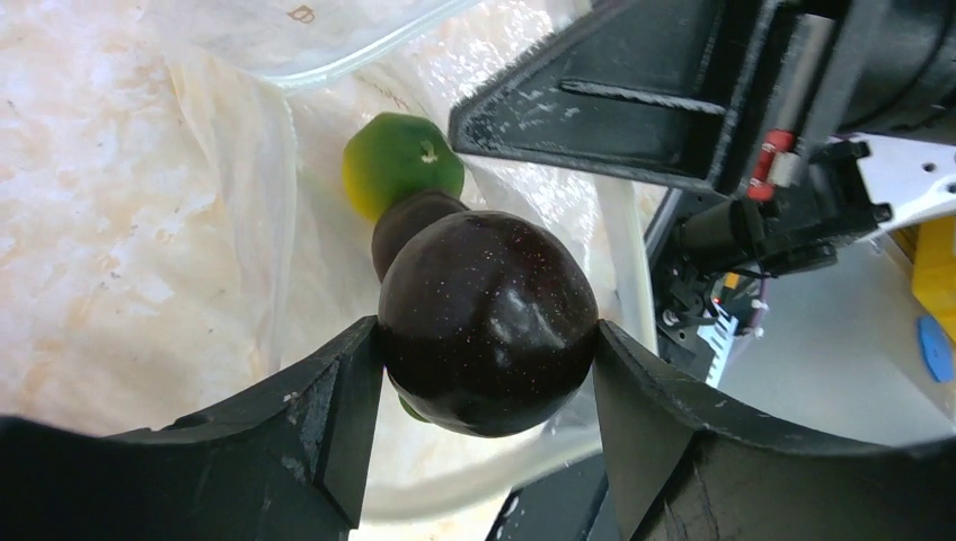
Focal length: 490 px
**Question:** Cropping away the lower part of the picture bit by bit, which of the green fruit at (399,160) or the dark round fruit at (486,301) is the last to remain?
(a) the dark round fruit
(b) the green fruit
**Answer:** (b)

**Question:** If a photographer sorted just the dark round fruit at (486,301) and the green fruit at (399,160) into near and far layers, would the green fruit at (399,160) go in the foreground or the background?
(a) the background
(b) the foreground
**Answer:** (a)

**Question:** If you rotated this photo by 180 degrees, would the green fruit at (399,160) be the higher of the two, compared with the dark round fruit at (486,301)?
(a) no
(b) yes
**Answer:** (a)

